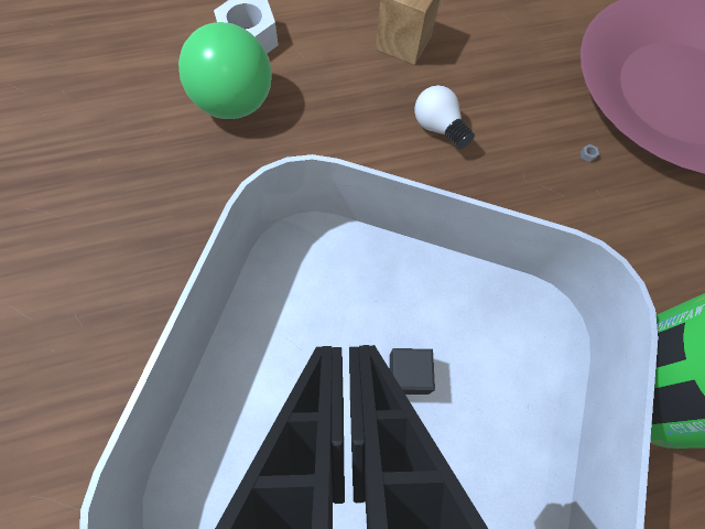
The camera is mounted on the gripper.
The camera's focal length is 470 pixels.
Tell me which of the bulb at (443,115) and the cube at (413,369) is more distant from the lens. The bulb
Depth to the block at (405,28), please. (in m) 0.322 meters
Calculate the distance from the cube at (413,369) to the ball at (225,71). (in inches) 7.8 inches
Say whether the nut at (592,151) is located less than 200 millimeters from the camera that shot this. No
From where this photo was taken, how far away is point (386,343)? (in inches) 10.4 inches
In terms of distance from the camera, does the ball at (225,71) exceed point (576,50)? No
